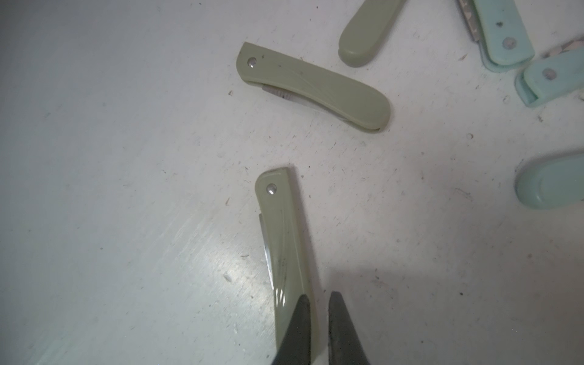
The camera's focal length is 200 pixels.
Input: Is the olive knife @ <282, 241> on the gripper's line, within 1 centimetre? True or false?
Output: False
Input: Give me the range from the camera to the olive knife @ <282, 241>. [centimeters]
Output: Maybe 10.7 centimetres.
